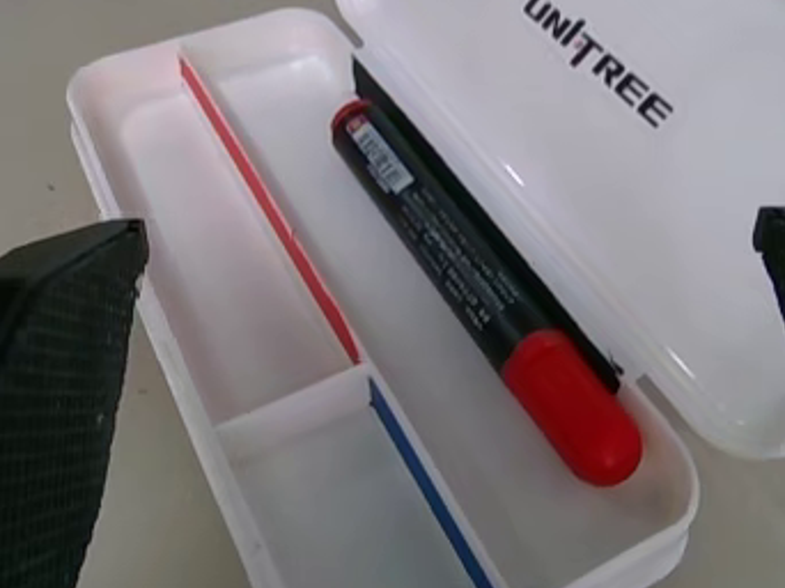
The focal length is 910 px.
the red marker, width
Something like 1.6 cm.

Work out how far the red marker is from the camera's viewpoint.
About 21.7 cm.

